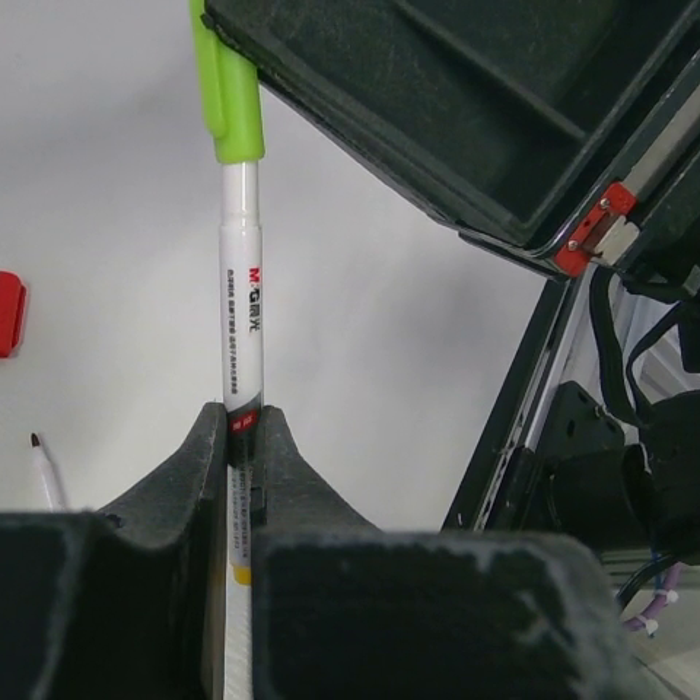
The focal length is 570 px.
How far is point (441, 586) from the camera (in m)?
0.032
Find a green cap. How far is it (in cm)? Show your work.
Location: (226, 73)
Opposite edges: (200, 83), (255, 76)
Apparent size = sqrt((255 - 200)^2 + (83 - 76)^2) = 55 px
Physical size: about 1.1 cm
Depth = focal length * physical size / apparent size = 570 * 1.1 / 55 = 11.4 cm
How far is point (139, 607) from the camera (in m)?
0.055
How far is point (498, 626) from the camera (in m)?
0.030
